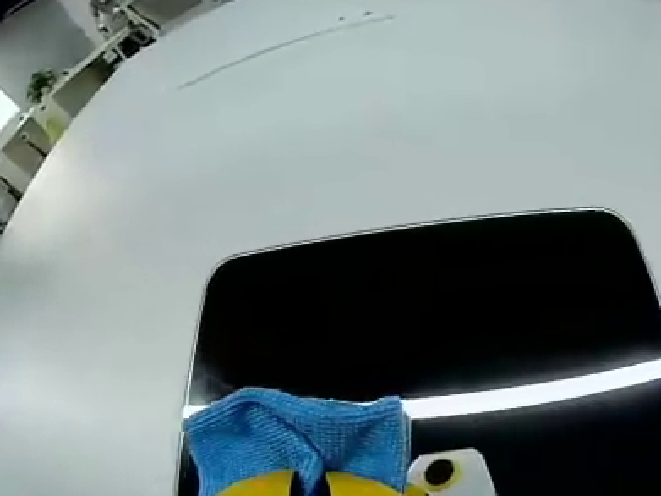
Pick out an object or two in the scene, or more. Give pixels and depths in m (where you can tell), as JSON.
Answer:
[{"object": "blue cloth", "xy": [298, 435], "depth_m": 0.099}, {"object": "mirror", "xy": [474, 320]}]

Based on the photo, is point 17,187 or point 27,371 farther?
point 17,187

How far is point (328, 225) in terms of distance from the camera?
193 millimetres

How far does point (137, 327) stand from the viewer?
198 millimetres

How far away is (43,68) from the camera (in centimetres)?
299.5

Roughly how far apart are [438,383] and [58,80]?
486.2 cm

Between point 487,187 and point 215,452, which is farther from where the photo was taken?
point 487,187

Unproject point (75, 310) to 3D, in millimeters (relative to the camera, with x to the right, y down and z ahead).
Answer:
(-208, 43, 234)

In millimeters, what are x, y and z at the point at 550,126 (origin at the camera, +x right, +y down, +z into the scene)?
(145, -87, 194)

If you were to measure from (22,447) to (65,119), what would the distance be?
3.876 metres

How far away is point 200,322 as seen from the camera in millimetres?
178

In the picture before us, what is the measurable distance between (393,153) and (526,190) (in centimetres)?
8.3

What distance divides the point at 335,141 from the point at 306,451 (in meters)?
0.196

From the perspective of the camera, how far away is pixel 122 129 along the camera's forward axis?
0.434 m

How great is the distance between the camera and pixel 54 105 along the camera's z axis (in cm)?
265.3

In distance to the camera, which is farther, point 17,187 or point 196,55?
point 17,187

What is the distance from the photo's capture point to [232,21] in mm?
609

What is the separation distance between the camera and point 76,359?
0.201 m
